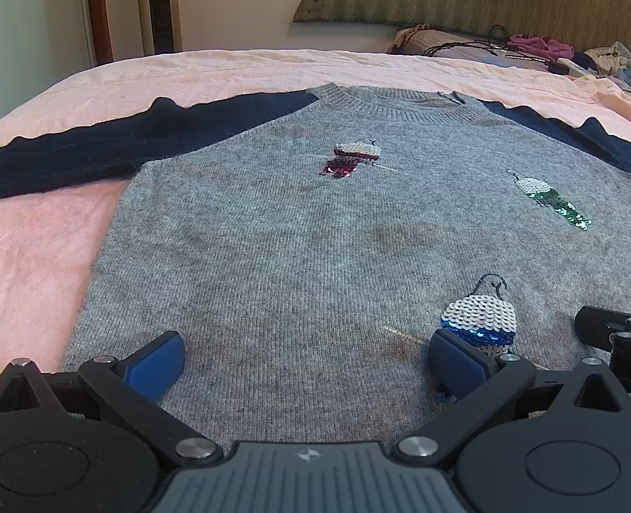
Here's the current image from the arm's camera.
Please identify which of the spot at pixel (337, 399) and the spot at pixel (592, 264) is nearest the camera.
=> the spot at pixel (337, 399)
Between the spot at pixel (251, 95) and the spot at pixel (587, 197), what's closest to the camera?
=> the spot at pixel (587, 197)
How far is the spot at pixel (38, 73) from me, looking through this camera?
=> roughly 81.2 cm
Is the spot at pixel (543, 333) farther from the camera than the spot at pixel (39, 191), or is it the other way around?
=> the spot at pixel (39, 191)
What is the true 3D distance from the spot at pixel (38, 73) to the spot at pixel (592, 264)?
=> roughly 130.1 cm
